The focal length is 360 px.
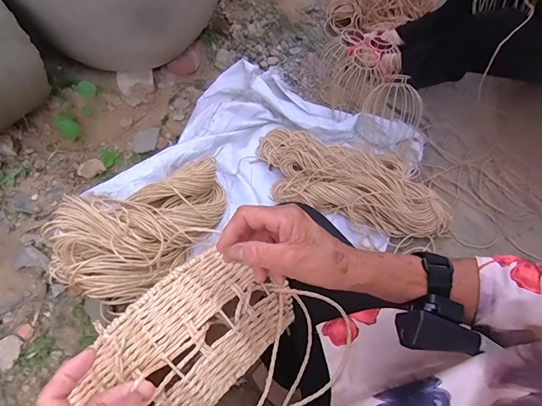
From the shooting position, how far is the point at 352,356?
416 millimetres

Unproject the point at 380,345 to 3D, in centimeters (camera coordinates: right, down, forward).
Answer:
(12.5, 16.3, 41.5)

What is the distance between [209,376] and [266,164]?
2.965 ft

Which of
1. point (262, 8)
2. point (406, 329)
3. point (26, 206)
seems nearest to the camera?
point (406, 329)

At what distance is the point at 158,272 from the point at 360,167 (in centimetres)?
68.4

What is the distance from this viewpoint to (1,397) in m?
0.750

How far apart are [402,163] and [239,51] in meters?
0.835

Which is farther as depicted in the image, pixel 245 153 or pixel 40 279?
pixel 245 153

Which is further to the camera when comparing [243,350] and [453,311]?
[243,350]

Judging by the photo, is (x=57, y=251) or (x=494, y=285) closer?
(x=494, y=285)

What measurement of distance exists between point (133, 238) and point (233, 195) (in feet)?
1.148

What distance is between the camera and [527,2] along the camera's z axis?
1.319 meters

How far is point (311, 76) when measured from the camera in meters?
1.530

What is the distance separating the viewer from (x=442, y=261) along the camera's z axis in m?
0.339

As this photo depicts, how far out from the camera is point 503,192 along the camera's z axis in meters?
1.227

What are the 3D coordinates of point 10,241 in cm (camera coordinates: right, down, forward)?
(-70.2, 10.4, 98.0)

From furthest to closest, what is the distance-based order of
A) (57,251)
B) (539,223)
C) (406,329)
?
(539,223), (57,251), (406,329)

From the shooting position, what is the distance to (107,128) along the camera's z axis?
123.8 cm

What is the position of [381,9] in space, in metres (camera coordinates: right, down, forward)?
(0.525, -0.921, 1.736)

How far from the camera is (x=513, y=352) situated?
11.52 inches

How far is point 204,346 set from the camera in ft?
1.136

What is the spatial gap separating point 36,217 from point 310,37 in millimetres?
1346

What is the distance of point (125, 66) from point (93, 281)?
2.672ft
